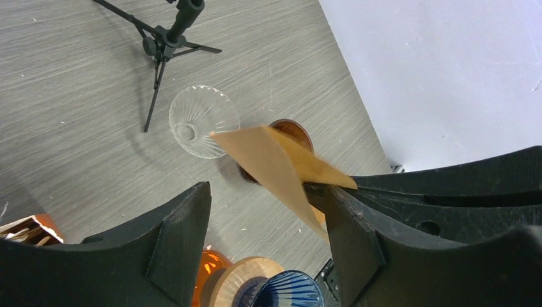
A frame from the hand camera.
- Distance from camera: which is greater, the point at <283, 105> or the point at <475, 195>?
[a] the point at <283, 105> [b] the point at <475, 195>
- a
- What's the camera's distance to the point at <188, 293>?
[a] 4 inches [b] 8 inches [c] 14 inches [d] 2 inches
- a
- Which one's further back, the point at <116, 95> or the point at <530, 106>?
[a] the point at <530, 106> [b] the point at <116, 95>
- a
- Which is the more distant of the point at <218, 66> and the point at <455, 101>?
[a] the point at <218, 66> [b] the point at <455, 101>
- b
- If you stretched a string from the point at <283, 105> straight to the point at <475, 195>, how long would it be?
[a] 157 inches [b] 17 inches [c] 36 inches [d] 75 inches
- b
